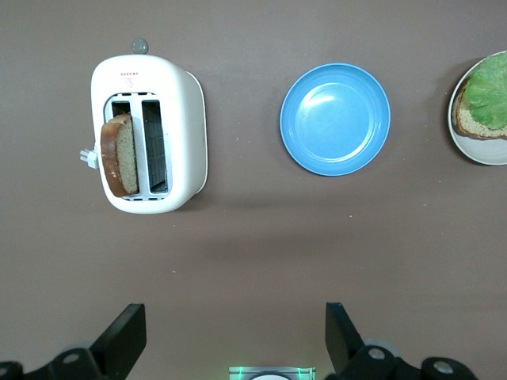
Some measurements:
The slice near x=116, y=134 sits 29.8 cm from the gripper's fingertips.
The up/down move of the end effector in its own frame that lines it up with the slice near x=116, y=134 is 11.6 cm up.
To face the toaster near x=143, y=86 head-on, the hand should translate 13.9 cm to the left and 18.3 cm up.
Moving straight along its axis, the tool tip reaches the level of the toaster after 25.9 cm.
